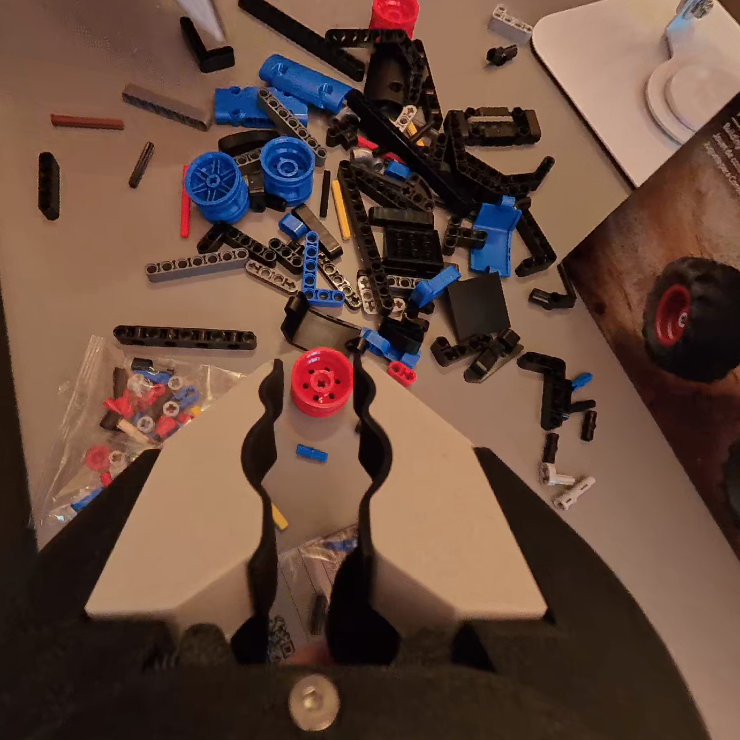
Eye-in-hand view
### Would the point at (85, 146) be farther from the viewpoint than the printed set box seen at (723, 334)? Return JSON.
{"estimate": true}

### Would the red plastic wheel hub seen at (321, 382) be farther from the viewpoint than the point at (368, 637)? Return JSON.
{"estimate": true}

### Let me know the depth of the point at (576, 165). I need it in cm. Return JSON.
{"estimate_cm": 31.3}

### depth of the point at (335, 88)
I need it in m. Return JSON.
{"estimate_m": 0.277}

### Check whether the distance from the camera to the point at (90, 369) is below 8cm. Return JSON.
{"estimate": false}

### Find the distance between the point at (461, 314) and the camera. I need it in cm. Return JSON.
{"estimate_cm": 24.8}

